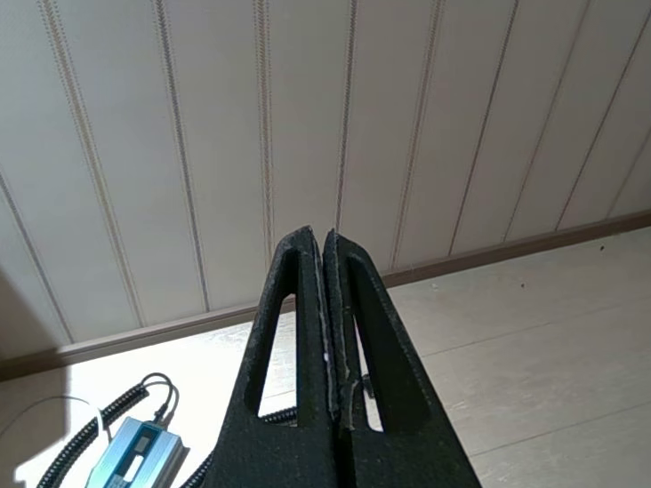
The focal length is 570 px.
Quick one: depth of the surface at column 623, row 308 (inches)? 39.4 in
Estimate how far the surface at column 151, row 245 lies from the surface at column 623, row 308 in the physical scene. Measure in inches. 30.9 in
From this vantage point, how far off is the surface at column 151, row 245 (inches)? 32.8 in
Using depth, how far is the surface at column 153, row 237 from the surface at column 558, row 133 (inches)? 25.6 in
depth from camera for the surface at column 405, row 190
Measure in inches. 36.2 in
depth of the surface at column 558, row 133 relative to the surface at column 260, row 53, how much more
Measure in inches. 9.8 in
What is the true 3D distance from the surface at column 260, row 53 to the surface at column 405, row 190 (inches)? 13.4 in
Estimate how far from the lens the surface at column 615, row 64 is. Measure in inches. 34.6 in
